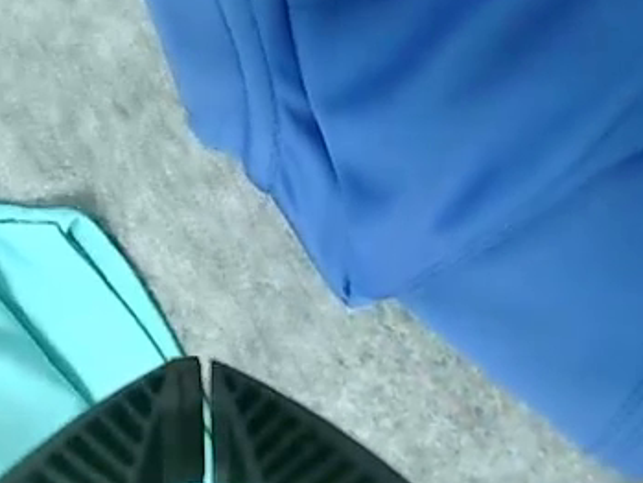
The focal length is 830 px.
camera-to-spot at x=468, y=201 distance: 22.1 centimeters
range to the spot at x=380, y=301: 24.2 centimeters
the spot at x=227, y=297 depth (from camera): 24.7 centimeters
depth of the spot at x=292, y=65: 22.1 centimeters
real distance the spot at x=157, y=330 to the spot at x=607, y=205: 13.1 centimeters
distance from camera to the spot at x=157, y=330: 24.8 centimeters
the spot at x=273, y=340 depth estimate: 24.7 centimeters
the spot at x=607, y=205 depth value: 22.5 centimeters
